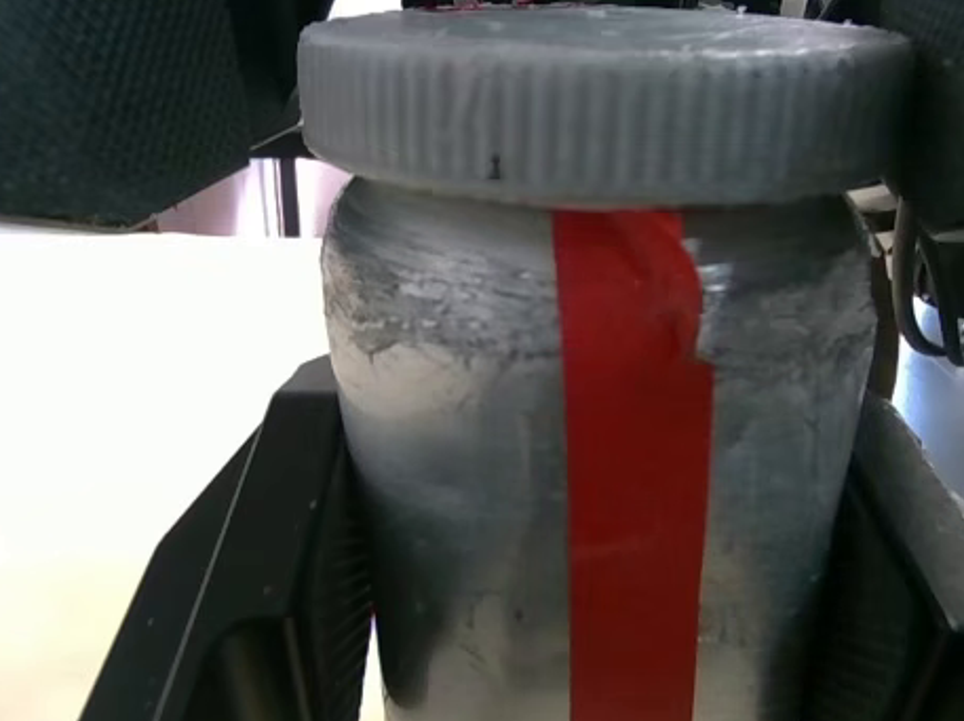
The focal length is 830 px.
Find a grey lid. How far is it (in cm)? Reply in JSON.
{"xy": [412, 102], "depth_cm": 5.6}
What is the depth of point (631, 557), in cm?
6.2
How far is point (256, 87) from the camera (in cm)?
9.2
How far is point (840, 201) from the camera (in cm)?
6.2
